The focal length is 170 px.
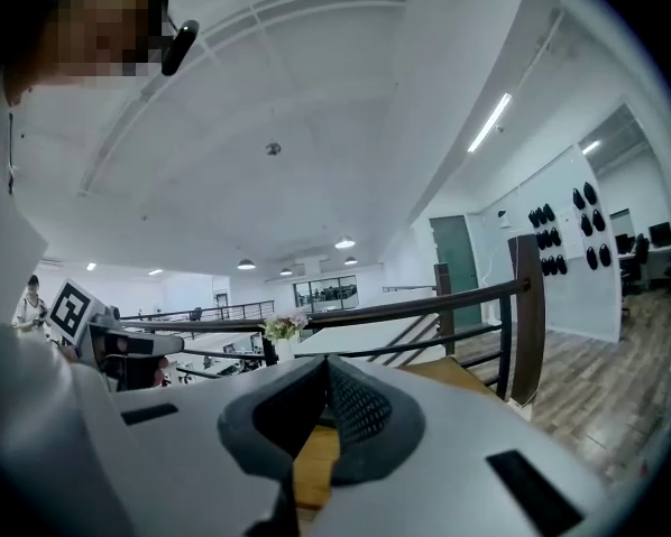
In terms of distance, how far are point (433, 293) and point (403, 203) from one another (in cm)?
151.2

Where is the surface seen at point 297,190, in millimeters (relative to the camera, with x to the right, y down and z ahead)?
(-815, -1731, 3490)

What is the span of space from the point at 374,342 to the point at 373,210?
12.302ft

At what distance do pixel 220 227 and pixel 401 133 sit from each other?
4.691 meters

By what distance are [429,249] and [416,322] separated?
1729 mm

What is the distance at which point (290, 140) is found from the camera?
7.476 ft

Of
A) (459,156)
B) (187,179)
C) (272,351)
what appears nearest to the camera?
(272,351)

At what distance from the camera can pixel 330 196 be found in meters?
3.898

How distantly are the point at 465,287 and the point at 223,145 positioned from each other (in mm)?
5024

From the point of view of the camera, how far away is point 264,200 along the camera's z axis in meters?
3.584

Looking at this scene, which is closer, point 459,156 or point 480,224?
point 459,156

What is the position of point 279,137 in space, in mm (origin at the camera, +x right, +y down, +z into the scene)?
(-837, -2033, 2171)

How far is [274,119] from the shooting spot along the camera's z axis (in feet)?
6.073

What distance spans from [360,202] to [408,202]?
206.5 cm

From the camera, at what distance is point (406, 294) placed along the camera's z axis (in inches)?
88.13

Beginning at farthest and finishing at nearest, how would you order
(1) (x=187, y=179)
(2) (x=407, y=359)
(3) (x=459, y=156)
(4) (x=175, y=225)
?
1. (4) (x=175, y=225)
2. (1) (x=187, y=179)
3. (2) (x=407, y=359)
4. (3) (x=459, y=156)

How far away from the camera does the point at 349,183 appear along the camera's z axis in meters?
3.543

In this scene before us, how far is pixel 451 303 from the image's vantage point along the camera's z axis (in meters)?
0.768

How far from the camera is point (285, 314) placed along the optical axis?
0.720 meters

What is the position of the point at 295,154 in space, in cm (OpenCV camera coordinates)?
(-67.4, -198.8, 258.2)

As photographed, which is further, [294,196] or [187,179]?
[294,196]

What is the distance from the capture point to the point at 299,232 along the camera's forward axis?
530.1cm

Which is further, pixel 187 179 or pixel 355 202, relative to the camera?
pixel 355 202
